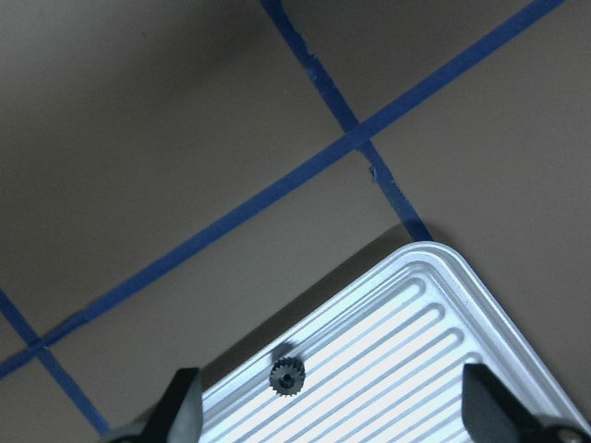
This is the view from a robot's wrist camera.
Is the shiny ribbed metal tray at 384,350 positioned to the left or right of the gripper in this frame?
right
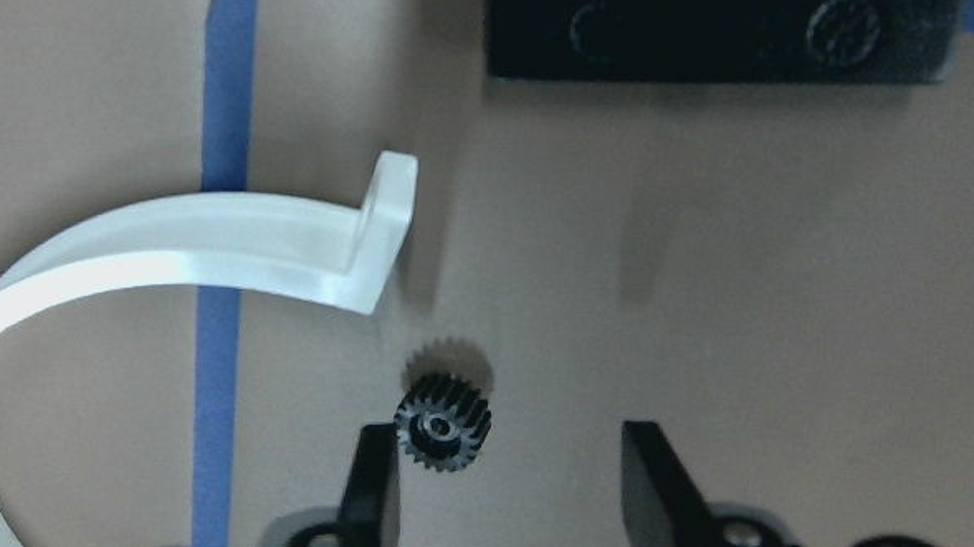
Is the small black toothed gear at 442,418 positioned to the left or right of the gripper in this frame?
left
